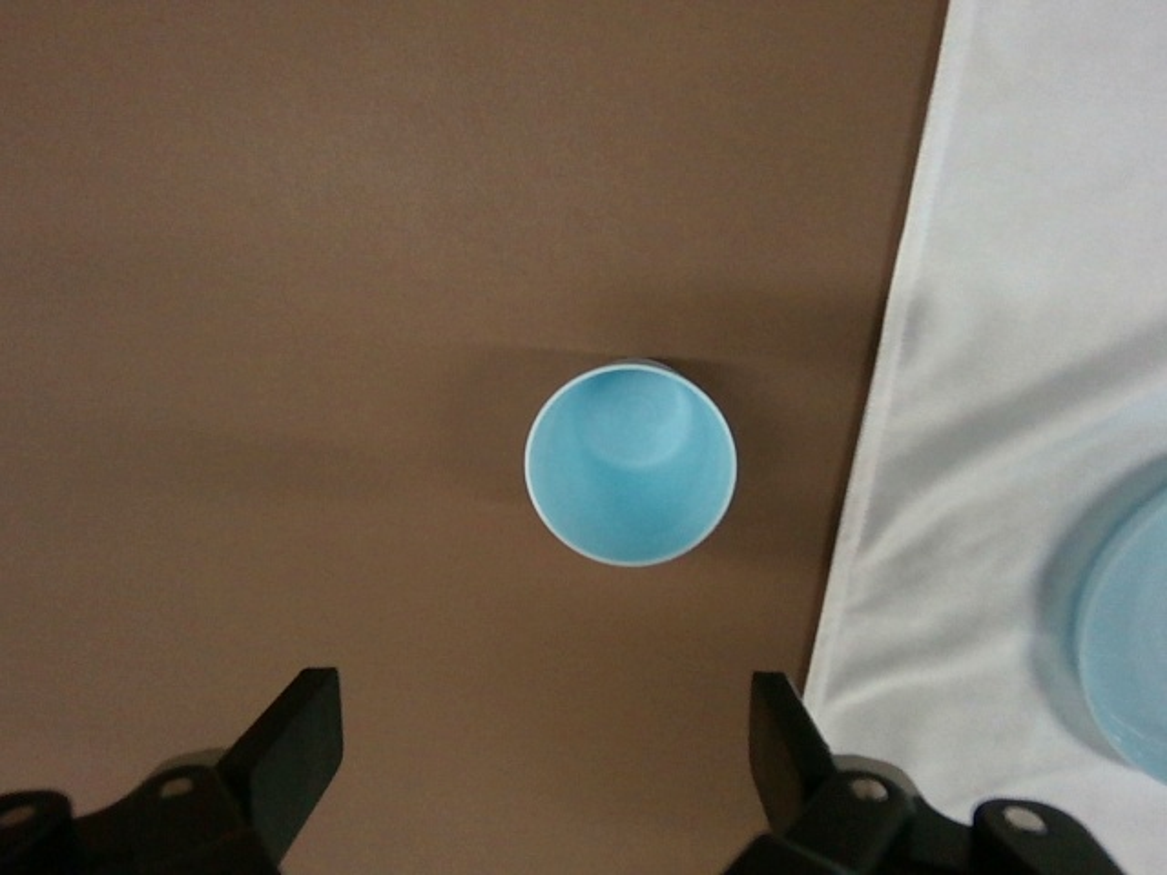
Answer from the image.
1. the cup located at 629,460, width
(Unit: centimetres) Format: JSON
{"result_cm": 9.1}
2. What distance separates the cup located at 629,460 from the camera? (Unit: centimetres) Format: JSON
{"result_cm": 33.7}
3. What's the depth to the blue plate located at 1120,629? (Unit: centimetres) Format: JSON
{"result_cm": 33.9}
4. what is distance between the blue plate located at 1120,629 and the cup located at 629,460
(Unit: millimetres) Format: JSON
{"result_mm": 251}
